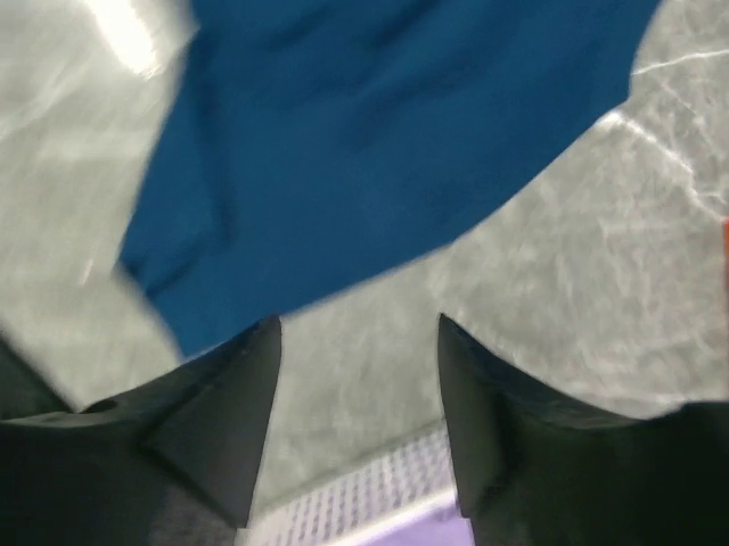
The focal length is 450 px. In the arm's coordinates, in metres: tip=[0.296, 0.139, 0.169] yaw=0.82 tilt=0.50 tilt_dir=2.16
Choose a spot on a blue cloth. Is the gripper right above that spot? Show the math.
Blue cloth: at (343, 135)
Spot straight below the gripper: (338, 207)
Error right in the image ~ 0.004 m
Error up in the image ~ 0.045 m
Image right, in the arm's axes = (cos(yaw), sin(yaw)) = (cos(0.82), sin(0.82)) = (0.682, 0.731)
Image up, in the arm's axes = (-sin(yaw), cos(yaw)) = (-0.731, 0.682)
Move = error right * image right + error up * image up = 0.004 * (0.682, 0.731) + 0.045 * (-0.731, 0.682) = (-0.030, 0.034) m
Target = tip + move = (0.296, 0.139) + (-0.030, 0.034) = (0.266, 0.173) m
Length of the move = sqrt((-0.030)**2 + 0.034**2) = 0.045 m
Lined up (within 0.02 m)? 0.045 >= 0.02, so no
